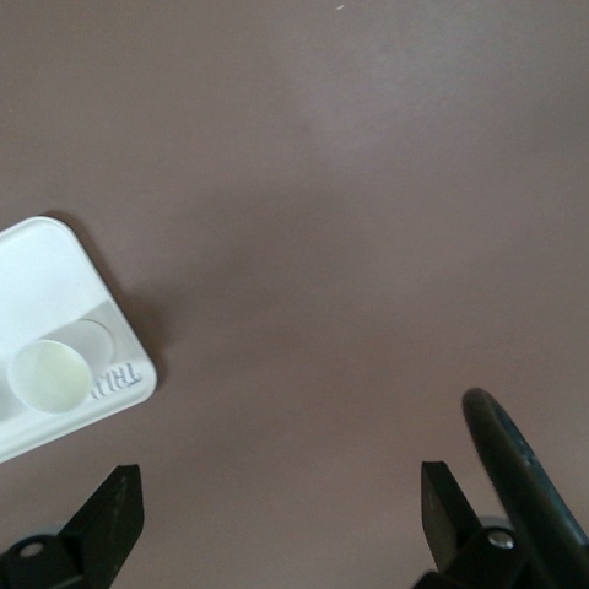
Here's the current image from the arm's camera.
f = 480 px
Vertical direction of the tray at pixel (3,282) from the cup at pixel (49,374) in the frame: up
to get centred horizontally in the frame, the tray at pixel (3,282) needs to go right.
To be in the horizontal centre of the wrist-camera image, the cup at pixel (49,374) would need to be nudged to the right.
